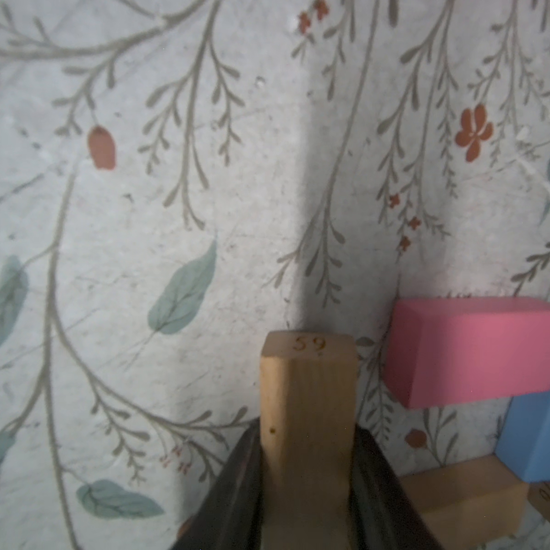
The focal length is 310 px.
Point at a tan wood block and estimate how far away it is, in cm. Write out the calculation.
Position in the image: (288, 402)
Edge pixels: (261, 440), (353, 440)
Apparent span = 353 - 261 = 92 px
Physical span ≈ 2.5 cm
Distance = focal length * physical span / apparent span = 310 * 2.5 / 92 = 8.4 cm
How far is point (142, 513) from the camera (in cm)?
9.1
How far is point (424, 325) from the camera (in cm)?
8.7
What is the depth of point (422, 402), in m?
0.094
